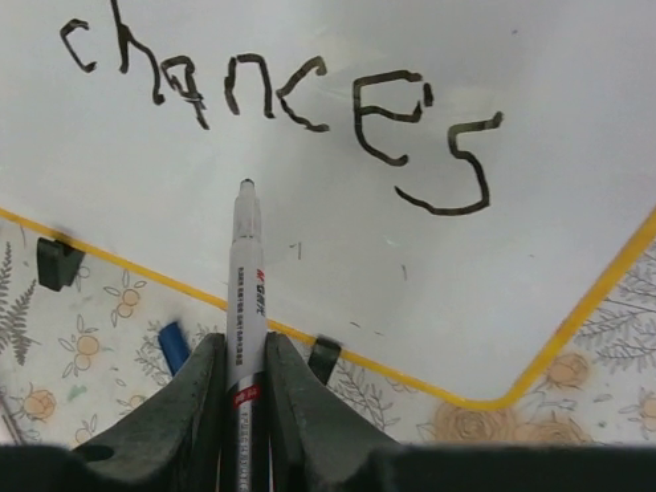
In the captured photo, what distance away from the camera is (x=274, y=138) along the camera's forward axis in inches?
8.77

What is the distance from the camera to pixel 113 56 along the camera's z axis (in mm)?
218

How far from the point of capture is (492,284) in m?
0.237

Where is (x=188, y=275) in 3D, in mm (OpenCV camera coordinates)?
(-71, 15, 285)

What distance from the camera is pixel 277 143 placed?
0.224 meters

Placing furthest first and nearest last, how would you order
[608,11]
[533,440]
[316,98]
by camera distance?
[533,440] → [316,98] → [608,11]

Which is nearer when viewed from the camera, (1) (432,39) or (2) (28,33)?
(1) (432,39)

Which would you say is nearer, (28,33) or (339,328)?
(28,33)

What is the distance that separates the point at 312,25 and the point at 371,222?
7.9cm

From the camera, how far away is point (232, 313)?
141 mm

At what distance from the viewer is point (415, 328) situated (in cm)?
26.4

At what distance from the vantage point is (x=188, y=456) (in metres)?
0.074

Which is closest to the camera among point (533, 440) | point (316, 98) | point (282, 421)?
point (282, 421)

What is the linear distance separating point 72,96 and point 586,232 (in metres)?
0.208

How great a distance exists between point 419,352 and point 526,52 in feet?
0.464

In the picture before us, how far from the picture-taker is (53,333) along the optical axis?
307mm

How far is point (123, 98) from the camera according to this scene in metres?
0.229

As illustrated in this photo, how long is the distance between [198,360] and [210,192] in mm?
140

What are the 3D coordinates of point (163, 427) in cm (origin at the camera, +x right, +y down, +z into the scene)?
(-2.5, 2.7, 8.2)

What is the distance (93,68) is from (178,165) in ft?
0.168

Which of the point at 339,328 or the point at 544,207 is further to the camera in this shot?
the point at 339,328

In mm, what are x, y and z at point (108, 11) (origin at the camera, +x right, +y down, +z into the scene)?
(-82, -87, 208)

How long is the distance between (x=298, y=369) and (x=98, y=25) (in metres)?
0.167
